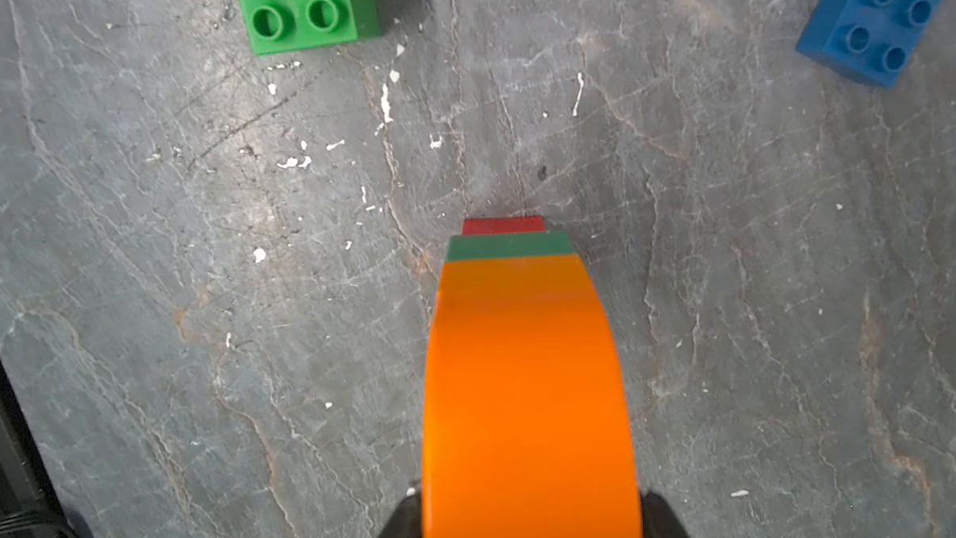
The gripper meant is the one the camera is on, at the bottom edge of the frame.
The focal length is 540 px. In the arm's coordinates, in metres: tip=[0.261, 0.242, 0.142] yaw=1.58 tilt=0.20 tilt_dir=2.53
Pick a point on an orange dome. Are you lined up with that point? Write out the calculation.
Orange dome: pixel (530, 402)
Spot straight below the gripper: (536, 522)
Gap right in the image ≈ -0.001 m
Gap up in the image ≈ 0.025 m
Image right, in the arm's axes = (cos(yaw), sin(yaw)) = (cos(1.58), sin(1.58)) = (-0.009, 1.000)
Image up, in the arm's axes = (-sin(yaw), cos(yaw)) = (-1.000, -0.009)
Move = gap right × image right + gap up × image up = -0.001 × (-0.009, 1.000) + 0.025 × (-1.000, -0.009) = (-0.025, -0.001) m
Target = tip + move = (0.261, 0.242) + (-0.025, -0.001) = (0.236, 0.241) m
Distance to move = √((-0.025)² + (-0.001)²) = 0.025 m
Lined up (within 0.02 m)? 0.025 ≥ 0.02, so no
